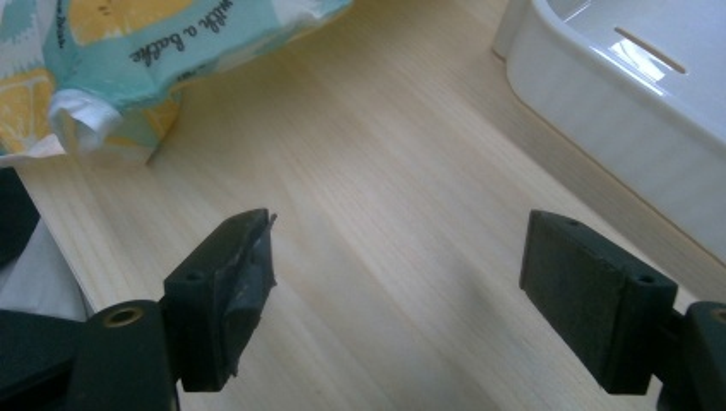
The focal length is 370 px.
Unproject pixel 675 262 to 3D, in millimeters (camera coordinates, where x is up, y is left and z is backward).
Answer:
(-20, -108, -128)

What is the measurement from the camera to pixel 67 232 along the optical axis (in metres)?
0.124

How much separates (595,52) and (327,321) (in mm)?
116

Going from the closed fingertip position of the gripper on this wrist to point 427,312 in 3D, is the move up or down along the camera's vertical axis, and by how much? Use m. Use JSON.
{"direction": "down", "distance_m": 0.027}

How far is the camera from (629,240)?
13.0 centimetres

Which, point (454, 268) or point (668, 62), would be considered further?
point (668, 62)

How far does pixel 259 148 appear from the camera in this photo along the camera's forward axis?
0.140 meters

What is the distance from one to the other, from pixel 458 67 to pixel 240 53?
0.094 metres

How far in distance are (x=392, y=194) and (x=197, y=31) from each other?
0.258 feet

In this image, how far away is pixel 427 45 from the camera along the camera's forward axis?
16.4 centimetres

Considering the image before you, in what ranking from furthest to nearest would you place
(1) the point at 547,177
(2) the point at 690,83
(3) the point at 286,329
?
(2) the point at 690,83 → (1) the point at 547,177 → (3) the point at 286,329

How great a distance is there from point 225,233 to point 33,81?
0.093 m

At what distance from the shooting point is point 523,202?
0.442 ft

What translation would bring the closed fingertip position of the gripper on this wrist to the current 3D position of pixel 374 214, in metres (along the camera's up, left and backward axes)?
(0.003, 0.005, -0.018)

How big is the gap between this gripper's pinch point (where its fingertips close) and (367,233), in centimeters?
1.7

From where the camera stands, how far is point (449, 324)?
11.7 cm

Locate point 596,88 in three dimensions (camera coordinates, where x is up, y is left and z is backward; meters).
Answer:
(0.038, -0.076, -0.120)

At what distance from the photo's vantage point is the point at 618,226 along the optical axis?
132 millimetres

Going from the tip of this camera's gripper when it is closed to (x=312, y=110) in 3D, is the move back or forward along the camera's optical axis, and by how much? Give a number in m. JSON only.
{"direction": "forward", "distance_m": 0.036}

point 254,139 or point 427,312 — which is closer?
point 427,312

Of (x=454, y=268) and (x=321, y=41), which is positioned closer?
(x=454, y=268)

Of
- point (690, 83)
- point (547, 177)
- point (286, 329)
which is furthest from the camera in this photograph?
point (690, 83)

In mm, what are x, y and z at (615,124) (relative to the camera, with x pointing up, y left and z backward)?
(27, -84, -123)

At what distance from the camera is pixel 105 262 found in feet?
0.396

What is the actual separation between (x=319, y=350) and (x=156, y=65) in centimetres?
9.4

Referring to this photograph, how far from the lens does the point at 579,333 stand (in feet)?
0.242

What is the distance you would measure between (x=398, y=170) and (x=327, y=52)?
6.4cm
